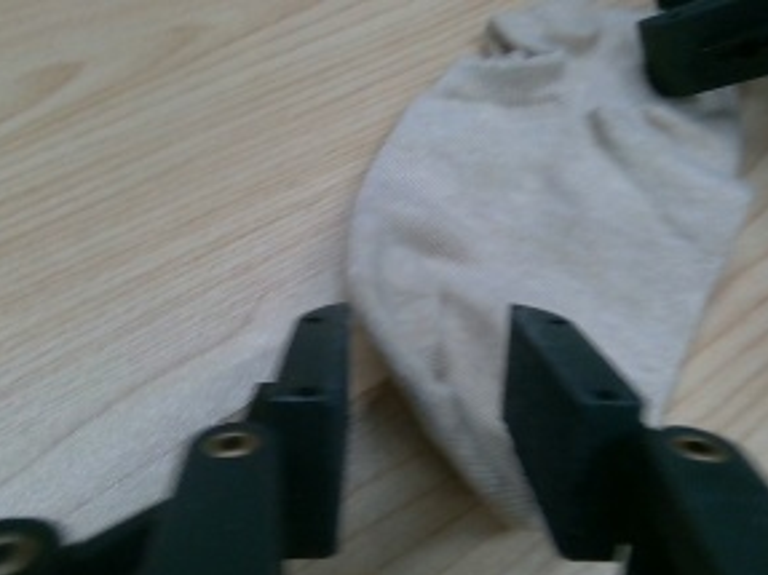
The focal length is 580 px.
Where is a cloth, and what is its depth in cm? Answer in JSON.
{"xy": [555, 193], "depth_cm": 13.9}
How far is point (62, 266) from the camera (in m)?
0.13
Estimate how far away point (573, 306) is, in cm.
11.8
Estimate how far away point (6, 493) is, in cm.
10.3
